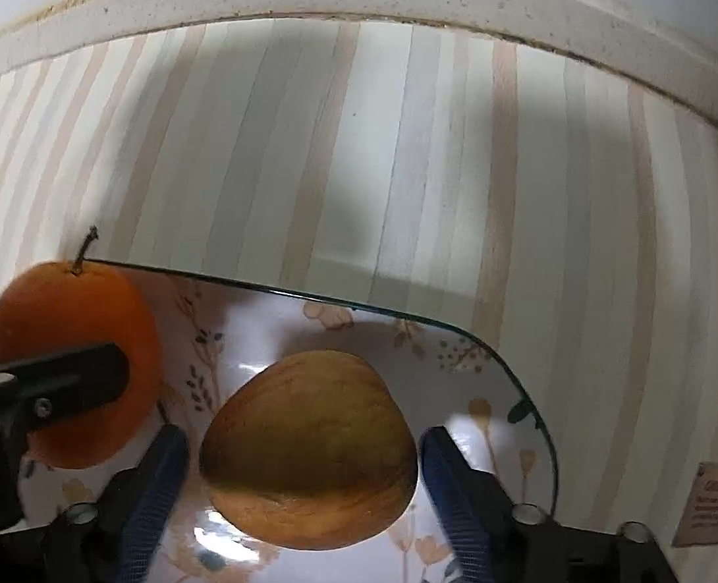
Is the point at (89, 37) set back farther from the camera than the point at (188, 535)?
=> yes
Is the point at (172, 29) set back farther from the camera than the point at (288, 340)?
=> yes
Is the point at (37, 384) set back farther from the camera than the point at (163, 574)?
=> no
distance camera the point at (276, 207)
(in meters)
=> 0.177 meters
